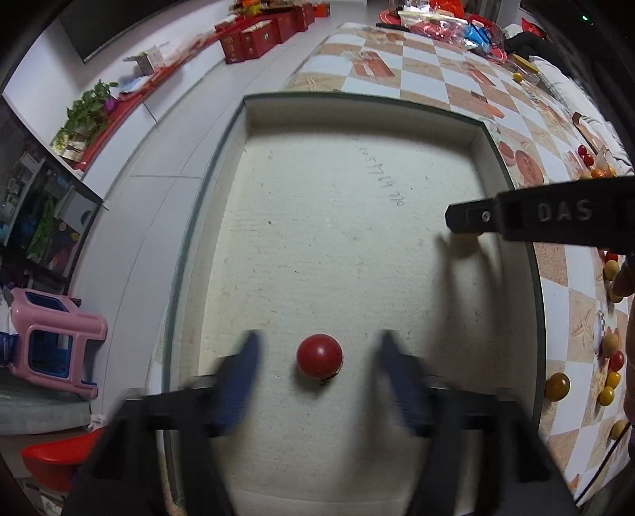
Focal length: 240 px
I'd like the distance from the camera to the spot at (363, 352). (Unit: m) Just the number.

0.130

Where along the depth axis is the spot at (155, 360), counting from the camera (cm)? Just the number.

13.4

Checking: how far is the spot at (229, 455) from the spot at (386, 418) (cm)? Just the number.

9.8

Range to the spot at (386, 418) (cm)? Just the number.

11.7

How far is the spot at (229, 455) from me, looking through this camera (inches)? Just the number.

4.4

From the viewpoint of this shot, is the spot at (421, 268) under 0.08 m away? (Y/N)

N.

